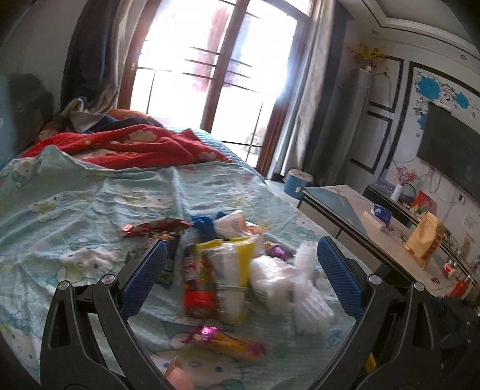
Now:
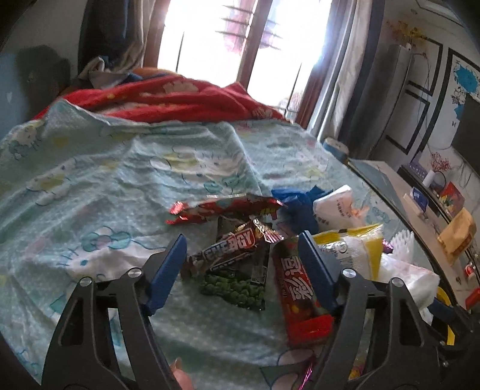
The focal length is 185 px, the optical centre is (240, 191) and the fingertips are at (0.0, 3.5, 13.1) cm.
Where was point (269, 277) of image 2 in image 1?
[176, 268]
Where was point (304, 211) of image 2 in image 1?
[210, 229]
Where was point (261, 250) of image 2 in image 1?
[168, 250]
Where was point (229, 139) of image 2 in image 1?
[171, 181]
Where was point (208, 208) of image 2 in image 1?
[144, 227]
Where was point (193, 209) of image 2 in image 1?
[136, 227]
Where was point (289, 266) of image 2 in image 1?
[187, 261]
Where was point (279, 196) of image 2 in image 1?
[194, 220]
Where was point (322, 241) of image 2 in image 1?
[209, 246]
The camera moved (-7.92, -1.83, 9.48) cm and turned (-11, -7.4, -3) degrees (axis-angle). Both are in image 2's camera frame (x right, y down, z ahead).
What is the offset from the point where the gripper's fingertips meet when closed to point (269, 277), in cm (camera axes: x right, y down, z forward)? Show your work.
Same point in image 1: (176, 268)
Lens distortion: too large to triangulate
Depth ≈ 13.9 cm
Right of the camera ≈ 2.4 cm
Down from the camera ≈ 7.0 cm
From the fingertips = (right, down, depth) − fingertips = (2.4, 7.0, 13.9) − (0.0, 3.5, 13.1) = (2.4, 3.5, 0.8) cm
Would closing now pinch that exact spot? no
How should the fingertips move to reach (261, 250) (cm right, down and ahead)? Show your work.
Same point in image 1: (168, 250)
Lens distortion: too large to triangulate
Depth ≈ 13.6 cm
Right of the camera ≈ 1.6 cm
Down from the camera ≈ 4.5 cm
From the fingertips = (right, down, depth) − fingertips = (1.6, 4.5, 13.6) − (0.0, 3.5, 13.1) = (1.6, 1.0, 0.5) cm
Would closing now pinch that exact spot? maybe
